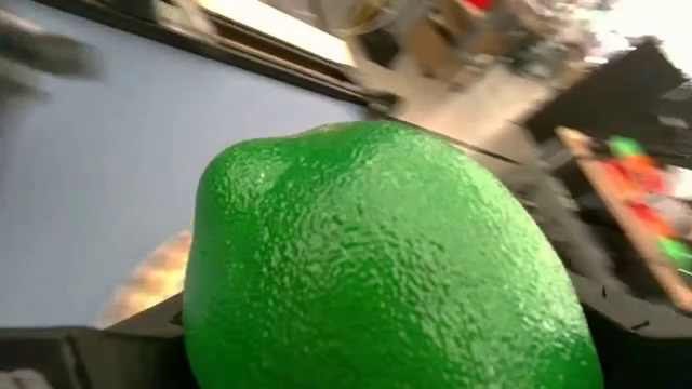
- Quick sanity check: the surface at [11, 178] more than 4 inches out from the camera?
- yes
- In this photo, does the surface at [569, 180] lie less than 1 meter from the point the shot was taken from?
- no
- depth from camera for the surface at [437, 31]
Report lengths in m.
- Close to 3.065 meters.
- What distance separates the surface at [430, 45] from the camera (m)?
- I'd estimate 3.153 meters.
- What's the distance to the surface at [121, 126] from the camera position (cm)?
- 30.8 centimeters or so.
